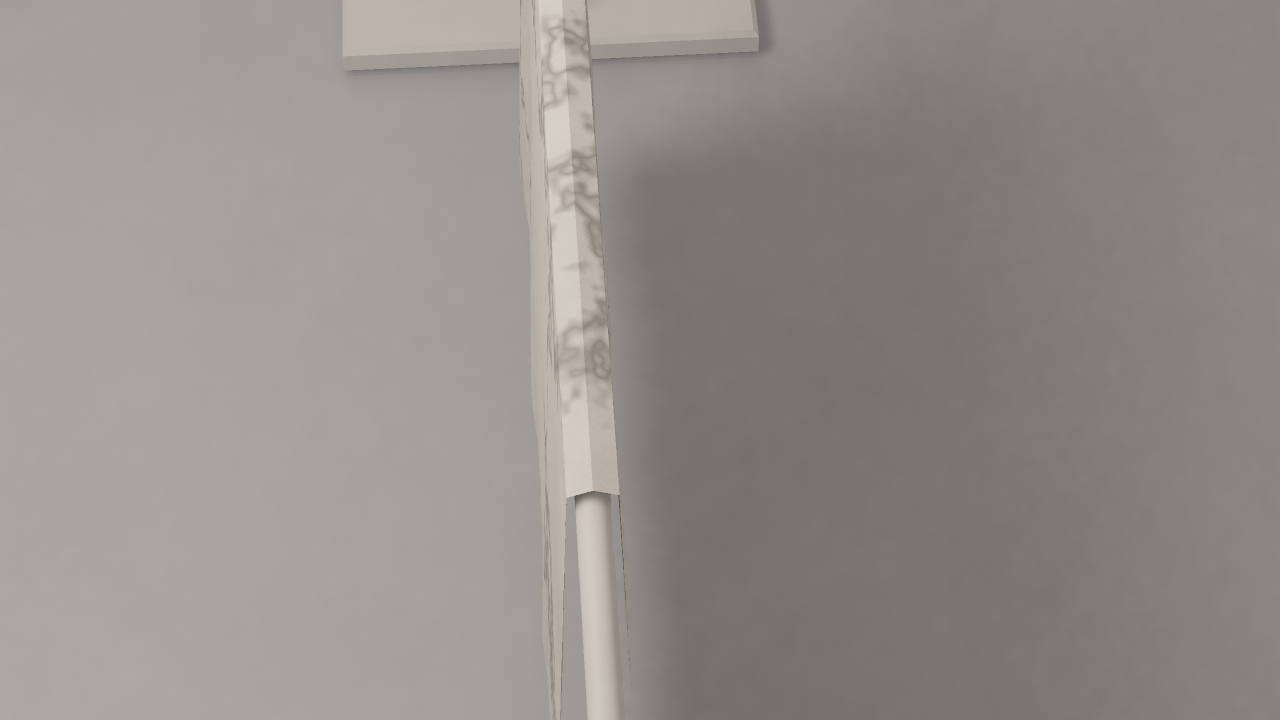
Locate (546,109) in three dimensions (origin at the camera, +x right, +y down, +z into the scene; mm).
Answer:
(-25, -66, 748)

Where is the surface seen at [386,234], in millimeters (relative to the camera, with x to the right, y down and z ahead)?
(-93, -46, 1046)

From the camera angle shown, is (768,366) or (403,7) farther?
(403,7)

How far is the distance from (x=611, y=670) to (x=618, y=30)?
1.596ft

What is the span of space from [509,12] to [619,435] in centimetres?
19.7

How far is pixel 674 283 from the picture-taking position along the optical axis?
103.2 centimetres

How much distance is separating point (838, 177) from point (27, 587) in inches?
13.12

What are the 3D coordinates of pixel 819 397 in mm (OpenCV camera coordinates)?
(63, 13, 1002)

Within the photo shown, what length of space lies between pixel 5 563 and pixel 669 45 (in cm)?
32.3

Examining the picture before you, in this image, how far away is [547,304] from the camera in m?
0.765

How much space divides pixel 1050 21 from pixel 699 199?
165 millimetres

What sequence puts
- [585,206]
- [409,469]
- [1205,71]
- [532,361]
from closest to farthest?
1. [585,206]
2. [532,361]
3. [409,469]
4. [1205,71]

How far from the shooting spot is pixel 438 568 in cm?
95.9

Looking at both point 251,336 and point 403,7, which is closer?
point 251,336

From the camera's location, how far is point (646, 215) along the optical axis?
3.450 ft

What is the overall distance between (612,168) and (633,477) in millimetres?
141

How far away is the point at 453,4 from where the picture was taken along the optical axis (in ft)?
3.607

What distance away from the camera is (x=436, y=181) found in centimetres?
106.2

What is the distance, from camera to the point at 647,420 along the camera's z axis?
0.996 meters

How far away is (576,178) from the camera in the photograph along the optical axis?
2.399 ft

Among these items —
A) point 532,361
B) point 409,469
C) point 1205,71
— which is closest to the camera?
point 532,361

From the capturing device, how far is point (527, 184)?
959mm

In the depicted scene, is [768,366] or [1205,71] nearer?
[768,366]
